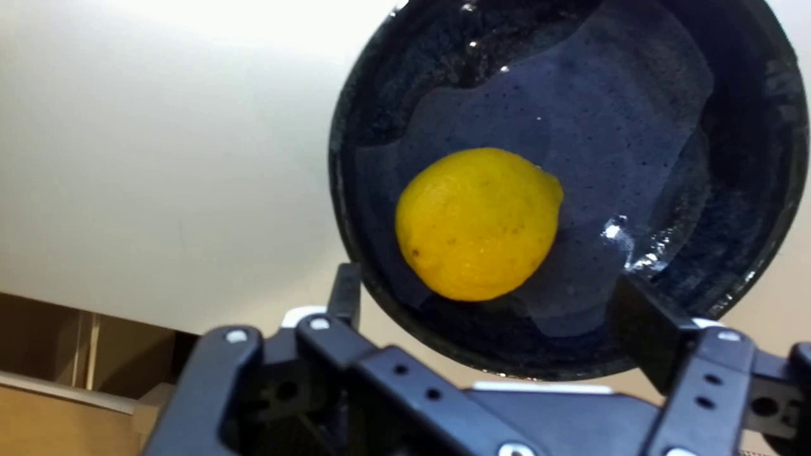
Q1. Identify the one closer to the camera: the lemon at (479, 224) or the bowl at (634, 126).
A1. the lemon

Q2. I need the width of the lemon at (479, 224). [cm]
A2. about 6.5 cm

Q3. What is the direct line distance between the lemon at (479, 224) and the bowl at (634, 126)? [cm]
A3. about 10.6 cm

